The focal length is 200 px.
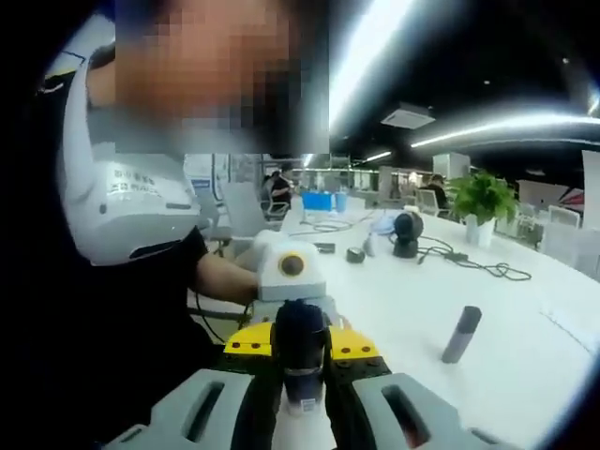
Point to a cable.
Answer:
(482, 266)

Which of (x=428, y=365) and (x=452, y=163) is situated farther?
(x=452, y=163)

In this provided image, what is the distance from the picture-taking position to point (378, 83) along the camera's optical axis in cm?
231.7

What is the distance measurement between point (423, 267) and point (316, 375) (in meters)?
0.485

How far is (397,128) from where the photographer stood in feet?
12.876

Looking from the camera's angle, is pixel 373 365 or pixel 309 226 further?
pixel 309 226

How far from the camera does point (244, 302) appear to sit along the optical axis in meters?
0.323

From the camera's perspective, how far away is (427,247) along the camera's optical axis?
2.084 ft

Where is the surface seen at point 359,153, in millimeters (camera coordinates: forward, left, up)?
(5057, -1387, 2153)

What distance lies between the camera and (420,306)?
307 millimetres

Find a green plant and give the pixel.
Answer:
(483,197)

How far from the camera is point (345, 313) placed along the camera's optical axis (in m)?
0.309

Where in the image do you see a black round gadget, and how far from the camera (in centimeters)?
[406,232], 53.5 centimeters

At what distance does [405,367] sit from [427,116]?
3.990 m

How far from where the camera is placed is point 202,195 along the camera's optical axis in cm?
217.9

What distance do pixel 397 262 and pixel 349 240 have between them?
251mm

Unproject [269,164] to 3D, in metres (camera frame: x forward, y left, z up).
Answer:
(4.915, 1.037, 1.747)

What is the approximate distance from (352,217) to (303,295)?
106.4 cm

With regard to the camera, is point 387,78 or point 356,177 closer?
point 387,78

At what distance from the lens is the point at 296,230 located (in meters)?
0.915
